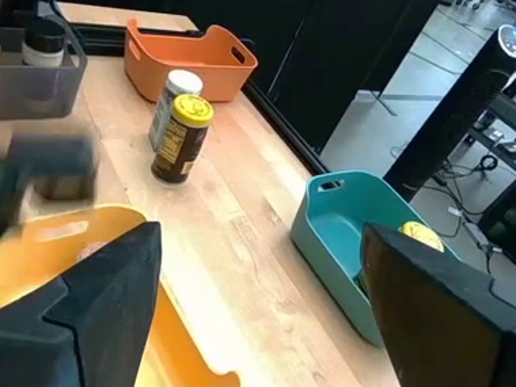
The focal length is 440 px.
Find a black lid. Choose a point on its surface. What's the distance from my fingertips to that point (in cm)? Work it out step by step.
Where the fingertips would meet: pixel (263, 237), depth ≈ 10.9 cm
Black lid: pixel (44, 33), depth ≈ 51.0 cm
Ahead = object depth - fingertip depth = 51.0 - 10.9 = 40.1 cm
Right of the fingertips ≈ -21.6 cm
Down from the fingertips ≈ -16.9 cm
Straight-line distance = √(ahead² + right² + down²) = √(40.1² + (-21.6)² + (-16.9)²) = 48.6 cm
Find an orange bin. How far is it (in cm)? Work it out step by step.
Position in the image: (145, 65)
Edges: (126, 60), (254, 68)
Span in pixels = √((254 - 126)² + (68 - 60)²) = 128 px
Physical span ≈ 20.4 cm
Depth = focal length × physical span / span in pixels = 440 × 20.4 / 128 = 70.1 cm
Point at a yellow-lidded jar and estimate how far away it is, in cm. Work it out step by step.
Position in the image: (182, 139)
Edges: (167, 181), (197, 97)
Span in pixels = √((197 - 167)² + (181 - 97)²) = 89 px
Physical span ≈ 11.3 cm
Depth = focal length × physical span / span in pixels = 440 × 11.3 / 89 = 55.9 cm
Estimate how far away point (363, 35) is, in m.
1.89
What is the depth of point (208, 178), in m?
0.59
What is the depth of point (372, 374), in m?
0.45
